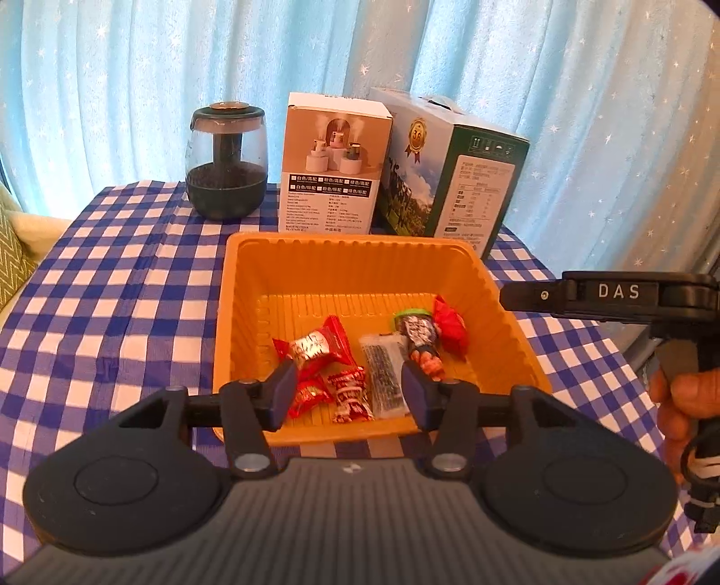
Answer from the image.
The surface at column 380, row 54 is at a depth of 492 mm.
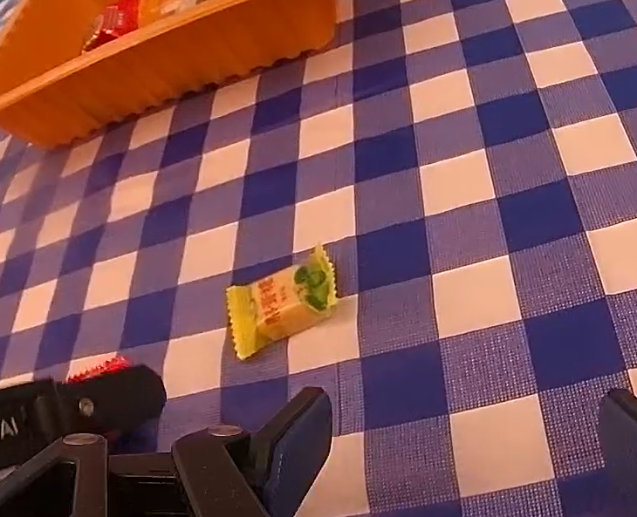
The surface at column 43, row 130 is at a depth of 394 mm.
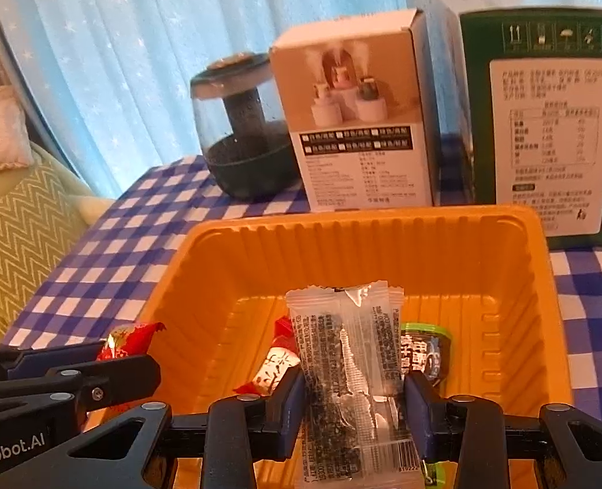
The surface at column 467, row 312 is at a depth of 298 mm.
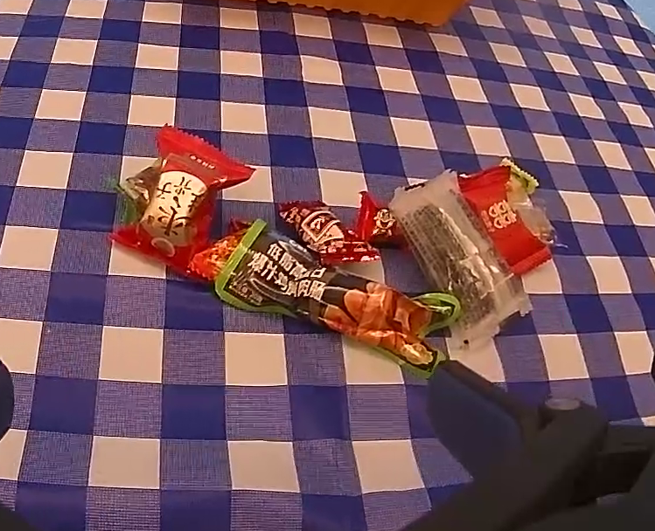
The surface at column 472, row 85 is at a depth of 473 mm.
